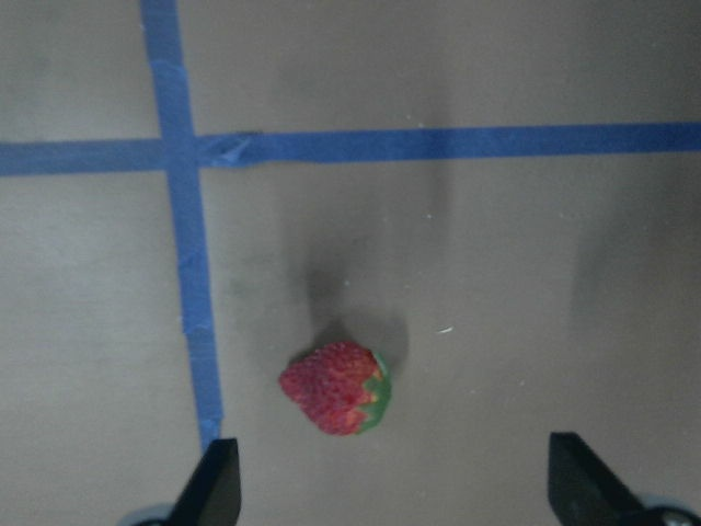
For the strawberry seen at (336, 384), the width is 3 cm.
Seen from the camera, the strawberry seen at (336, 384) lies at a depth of 17 cm.
